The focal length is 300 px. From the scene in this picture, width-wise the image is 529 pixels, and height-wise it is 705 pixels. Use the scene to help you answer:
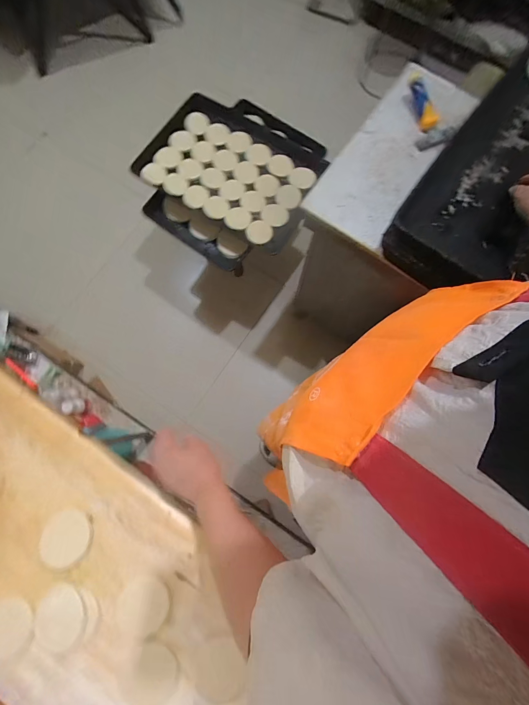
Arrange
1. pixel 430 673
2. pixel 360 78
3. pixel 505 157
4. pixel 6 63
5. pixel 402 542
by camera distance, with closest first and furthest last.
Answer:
pixel 430 673, pixel 402 542, pixel 505 157, pixel 360 78, pixel 6 63

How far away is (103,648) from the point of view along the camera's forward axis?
50.1cm

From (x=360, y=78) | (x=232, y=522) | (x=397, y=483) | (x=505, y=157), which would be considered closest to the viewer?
(x=397, y=483)

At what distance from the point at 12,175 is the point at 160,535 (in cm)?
244.5

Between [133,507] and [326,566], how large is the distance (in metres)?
0.464

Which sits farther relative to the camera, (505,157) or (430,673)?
(505,157)

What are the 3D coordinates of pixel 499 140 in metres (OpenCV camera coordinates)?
(0.469, -0.425, 0.609)

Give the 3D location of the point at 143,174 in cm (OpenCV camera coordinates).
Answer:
(-40.8, -59.8, 102.6)

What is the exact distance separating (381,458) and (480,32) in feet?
5.749

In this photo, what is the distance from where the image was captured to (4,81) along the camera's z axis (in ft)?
5.067

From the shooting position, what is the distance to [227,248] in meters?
1.064

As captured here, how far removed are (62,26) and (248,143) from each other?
1.109 m

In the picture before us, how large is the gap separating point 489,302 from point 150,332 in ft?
4.634

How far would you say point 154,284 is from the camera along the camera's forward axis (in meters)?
1.494

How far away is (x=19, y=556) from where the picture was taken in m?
0.530

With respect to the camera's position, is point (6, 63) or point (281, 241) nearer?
point (281, 241)

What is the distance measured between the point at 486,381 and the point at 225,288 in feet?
4.671

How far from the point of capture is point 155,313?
1.475 m

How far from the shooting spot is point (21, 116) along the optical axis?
1.690m

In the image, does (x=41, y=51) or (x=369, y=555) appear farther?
(x=41, y=51)

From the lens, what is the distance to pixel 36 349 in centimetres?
115.6

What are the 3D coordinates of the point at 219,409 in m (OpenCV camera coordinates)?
(-0.219, 0.278, 1.482)

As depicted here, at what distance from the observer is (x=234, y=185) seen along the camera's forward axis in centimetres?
104.0
